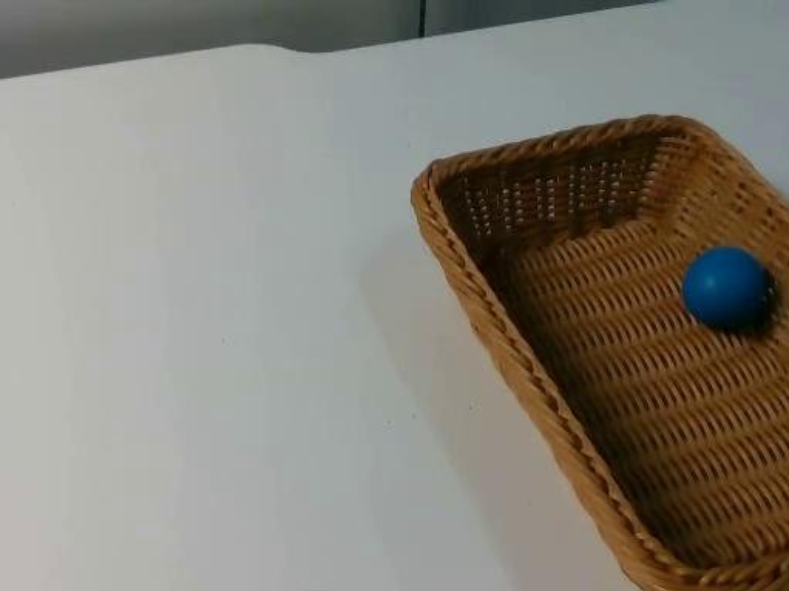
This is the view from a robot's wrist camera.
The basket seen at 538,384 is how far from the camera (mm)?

434 mm

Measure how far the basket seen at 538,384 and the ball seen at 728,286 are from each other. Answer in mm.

141 mm

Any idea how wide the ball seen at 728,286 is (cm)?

4.9 cm

